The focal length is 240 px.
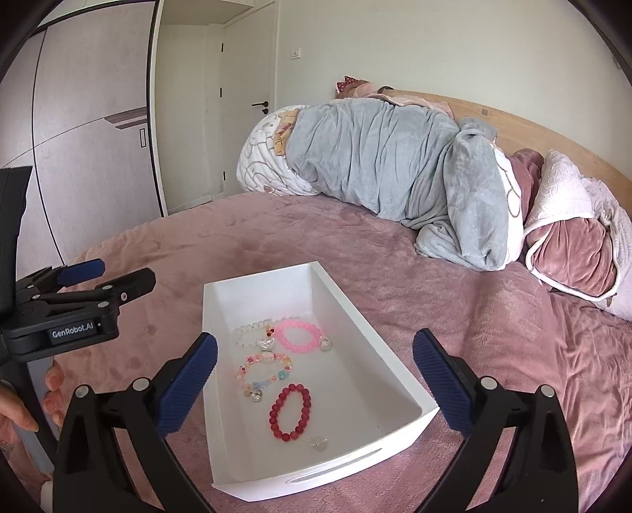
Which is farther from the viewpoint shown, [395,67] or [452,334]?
[395,67]

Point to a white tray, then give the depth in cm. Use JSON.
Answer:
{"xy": [355, 401], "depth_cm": 26.9}

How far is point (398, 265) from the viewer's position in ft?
1.802

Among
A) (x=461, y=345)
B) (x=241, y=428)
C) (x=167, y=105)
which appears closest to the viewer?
(x=241, y=428)

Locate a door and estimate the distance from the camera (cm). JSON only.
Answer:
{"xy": [245, 118], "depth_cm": 188.0}

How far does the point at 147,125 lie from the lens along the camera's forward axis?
1.207 metres

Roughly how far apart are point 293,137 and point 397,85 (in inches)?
30.36

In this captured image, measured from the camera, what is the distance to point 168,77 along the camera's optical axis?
146.3 centimetres

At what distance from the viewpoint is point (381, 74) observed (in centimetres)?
104.1

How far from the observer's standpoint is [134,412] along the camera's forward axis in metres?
0.049

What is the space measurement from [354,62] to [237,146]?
4.690ft

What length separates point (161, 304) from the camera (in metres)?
0.403

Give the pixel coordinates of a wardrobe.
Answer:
[79,138]

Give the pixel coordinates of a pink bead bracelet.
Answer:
(297, 336)

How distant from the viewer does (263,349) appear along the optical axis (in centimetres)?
35.2

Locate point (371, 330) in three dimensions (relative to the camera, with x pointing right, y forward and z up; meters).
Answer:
(0.060, 0.250, -0.073)

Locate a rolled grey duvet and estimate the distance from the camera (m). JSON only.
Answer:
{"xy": [395, 173], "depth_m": 0.704}

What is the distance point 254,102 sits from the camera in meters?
1.733

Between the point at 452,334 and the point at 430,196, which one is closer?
the point at 452,334

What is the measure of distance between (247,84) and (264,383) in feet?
7.589

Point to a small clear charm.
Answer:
(316, 442)

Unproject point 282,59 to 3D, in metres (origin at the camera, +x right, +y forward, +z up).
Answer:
(-0.258, 1.374, 1.572)

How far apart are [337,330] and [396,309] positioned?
0.147 meters
